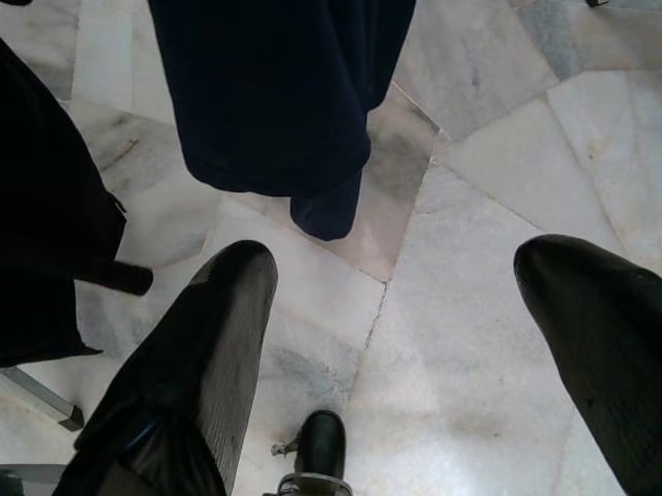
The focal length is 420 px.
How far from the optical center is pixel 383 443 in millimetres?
610

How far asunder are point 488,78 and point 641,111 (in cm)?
27.7

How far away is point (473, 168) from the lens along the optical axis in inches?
27.85

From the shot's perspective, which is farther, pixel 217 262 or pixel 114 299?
pixel 114 299

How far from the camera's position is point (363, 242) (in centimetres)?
68.0

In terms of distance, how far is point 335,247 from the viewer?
2.224 ft

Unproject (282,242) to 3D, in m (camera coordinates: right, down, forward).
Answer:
(-0.083, 0.001, 0.682)

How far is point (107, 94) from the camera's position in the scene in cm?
77.5

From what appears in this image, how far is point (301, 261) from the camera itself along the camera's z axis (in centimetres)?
67.5

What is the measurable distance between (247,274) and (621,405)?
0.068 metres

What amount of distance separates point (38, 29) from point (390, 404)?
965mm

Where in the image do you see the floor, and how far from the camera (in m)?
(485,207), 0.692 m

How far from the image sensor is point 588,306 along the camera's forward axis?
0.075 meters

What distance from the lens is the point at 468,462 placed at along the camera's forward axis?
60.3cm

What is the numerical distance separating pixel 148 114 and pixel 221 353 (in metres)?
0.803

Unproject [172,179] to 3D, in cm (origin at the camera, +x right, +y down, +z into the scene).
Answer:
(-27.9, -10.8, 71.7)

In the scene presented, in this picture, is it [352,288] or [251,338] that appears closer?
[251,338]

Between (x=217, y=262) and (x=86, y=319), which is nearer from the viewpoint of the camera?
(x=217, y=262)
